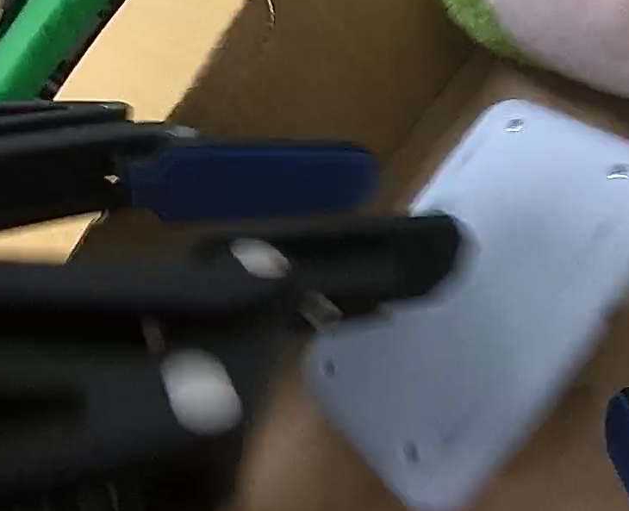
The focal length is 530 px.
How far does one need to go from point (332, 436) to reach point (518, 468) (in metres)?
0.06

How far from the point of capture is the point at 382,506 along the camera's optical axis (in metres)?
0.15

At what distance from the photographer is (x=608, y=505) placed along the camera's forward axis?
112mm

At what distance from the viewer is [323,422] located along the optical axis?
0.17 meters

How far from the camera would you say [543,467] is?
0.13 m

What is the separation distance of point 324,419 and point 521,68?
0.14 metres

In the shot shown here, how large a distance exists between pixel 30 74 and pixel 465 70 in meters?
0.86

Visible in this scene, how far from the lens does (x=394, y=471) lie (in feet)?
0.42

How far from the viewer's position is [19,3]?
3.533 ft

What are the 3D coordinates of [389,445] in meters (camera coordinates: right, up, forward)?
(0.018, -0.050, 0.133)

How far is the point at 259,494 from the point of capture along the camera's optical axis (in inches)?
7.05

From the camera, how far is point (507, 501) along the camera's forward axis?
0.13 metres

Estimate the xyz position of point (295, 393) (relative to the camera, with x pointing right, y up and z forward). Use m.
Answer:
(-0.008, -0.048, 0.184)

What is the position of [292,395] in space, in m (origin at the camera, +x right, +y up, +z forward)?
(-0.009, -0.049, 0.184)

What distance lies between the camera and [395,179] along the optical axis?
191mm
